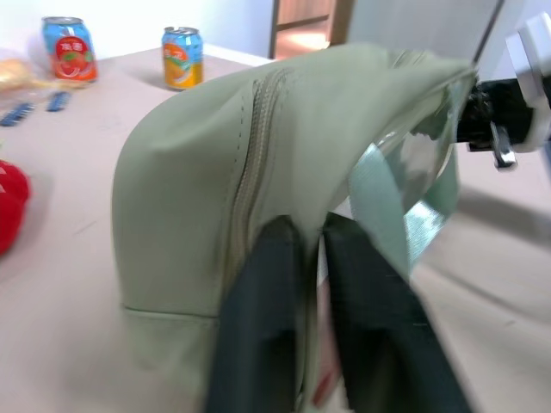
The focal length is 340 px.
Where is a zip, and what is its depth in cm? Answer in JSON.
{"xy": [267, 89], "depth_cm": 10.3}
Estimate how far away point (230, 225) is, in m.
0.115
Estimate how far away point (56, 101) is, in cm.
45.3
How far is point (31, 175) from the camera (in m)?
0.314
